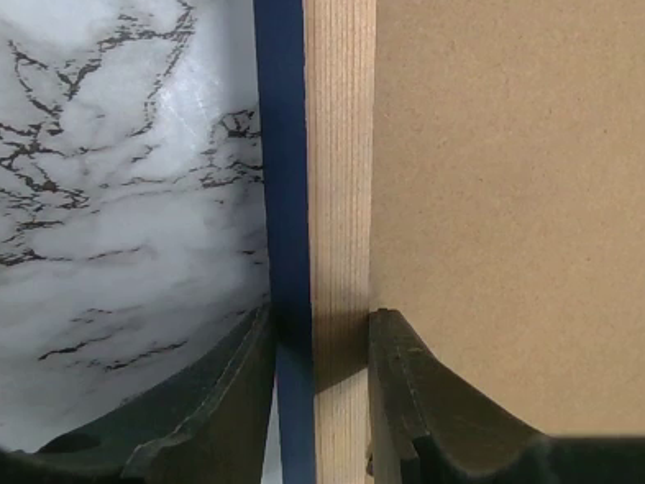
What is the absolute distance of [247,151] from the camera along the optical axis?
0.13 m

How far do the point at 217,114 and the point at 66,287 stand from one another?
4.4 centimetres

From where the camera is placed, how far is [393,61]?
0.14 m

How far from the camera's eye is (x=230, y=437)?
9.2 cm

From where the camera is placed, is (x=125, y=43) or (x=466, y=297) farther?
(x=466, y=297)

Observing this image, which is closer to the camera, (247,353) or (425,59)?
(247,353)

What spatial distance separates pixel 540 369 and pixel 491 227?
0.07 meters

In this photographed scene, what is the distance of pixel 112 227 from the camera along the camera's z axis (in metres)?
0.12

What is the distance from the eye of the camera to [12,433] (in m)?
0.13

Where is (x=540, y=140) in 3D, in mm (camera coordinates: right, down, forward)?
(58, -27, 169)

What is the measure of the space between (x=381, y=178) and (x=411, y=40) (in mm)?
31

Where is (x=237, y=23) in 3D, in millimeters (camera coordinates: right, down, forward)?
(-16, -40, 120)

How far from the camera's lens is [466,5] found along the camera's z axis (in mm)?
139

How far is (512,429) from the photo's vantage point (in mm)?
78

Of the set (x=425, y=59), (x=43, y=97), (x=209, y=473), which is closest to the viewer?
(x=209, y=473)

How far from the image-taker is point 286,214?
134 millimetres

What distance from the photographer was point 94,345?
0.13 meters

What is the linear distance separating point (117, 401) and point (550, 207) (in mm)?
126

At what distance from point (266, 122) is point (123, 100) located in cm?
2.8

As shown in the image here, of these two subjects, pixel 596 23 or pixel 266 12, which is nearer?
pixel 266 12

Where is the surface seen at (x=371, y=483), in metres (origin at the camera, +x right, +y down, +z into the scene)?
(0.015, 0.071, 0.188)

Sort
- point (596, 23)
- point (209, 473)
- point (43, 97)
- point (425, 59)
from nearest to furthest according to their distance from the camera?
point (209, 473) → point (43, 97) → point (425, 59) → point (596, 23)

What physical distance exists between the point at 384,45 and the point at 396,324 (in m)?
0.06
